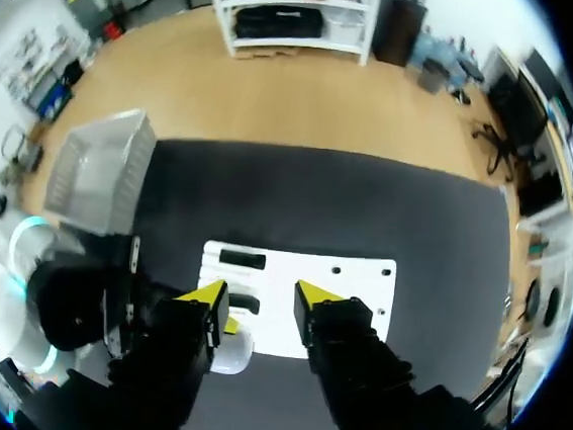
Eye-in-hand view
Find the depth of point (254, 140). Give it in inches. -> 48.0 in
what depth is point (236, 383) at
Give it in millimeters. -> 259 mm
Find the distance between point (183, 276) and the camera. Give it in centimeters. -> 30.7 cm
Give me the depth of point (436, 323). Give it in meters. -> 0.269 m
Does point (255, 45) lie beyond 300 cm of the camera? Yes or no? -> No
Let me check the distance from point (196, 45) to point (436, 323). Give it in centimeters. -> 262.8 cm
